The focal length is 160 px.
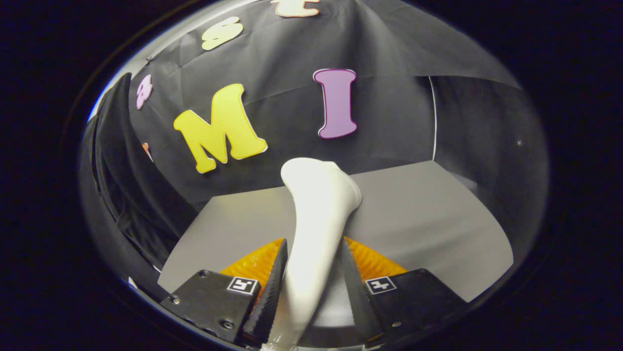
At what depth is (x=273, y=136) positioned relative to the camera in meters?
0.546

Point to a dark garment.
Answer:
(122,180)

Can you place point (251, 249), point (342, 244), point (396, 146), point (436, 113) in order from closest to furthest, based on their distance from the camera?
point (342, 244) < point (251, 249) < point (436, 113) < point (396, 146)

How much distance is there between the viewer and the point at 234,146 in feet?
1.739

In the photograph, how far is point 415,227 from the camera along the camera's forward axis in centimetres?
14.8

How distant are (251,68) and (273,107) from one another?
20.5 cm

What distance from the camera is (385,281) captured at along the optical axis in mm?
63

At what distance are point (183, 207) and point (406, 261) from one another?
1.339 feet

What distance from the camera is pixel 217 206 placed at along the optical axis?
0.989ft

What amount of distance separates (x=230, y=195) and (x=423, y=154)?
730 millimetres

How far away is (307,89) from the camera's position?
464 mm

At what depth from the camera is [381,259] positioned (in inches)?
3.76

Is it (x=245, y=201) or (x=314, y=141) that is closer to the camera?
(x=245, y=201)

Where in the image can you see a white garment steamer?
(319,195)

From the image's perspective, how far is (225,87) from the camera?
1.373 ft

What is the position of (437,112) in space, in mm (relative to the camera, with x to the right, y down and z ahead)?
(463, -273, 396)

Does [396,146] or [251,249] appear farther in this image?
[396,146]

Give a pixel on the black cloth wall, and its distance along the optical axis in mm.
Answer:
[390, 121], 514 mm

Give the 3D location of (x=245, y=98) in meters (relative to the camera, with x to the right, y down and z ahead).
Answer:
(-0.232, -0.309, 0.457)

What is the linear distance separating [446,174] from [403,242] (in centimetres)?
18.9
